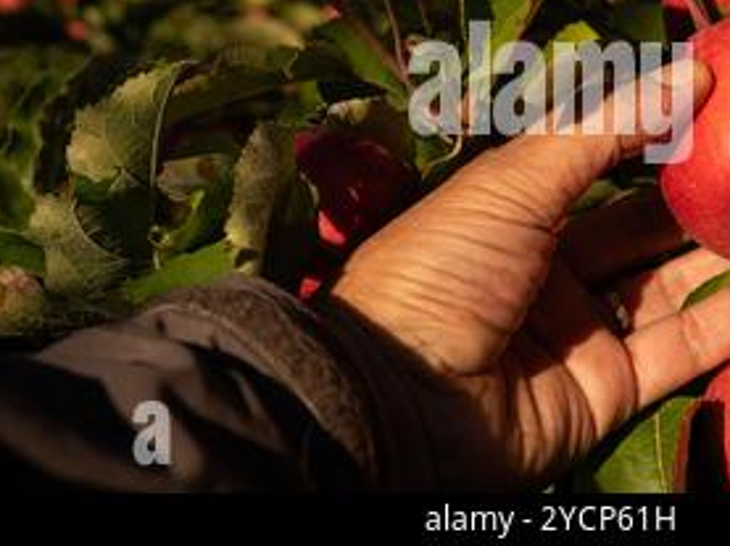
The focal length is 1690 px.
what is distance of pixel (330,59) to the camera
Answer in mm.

approx. 572 mm

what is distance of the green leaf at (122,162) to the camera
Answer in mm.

approx. 530 mm

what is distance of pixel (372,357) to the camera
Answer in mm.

approx. 501 mm

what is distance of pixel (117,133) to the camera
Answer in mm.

approx. 529 mm

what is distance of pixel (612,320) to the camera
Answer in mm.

approx. 608 mm

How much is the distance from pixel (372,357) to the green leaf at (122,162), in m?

approx. 0.104 m

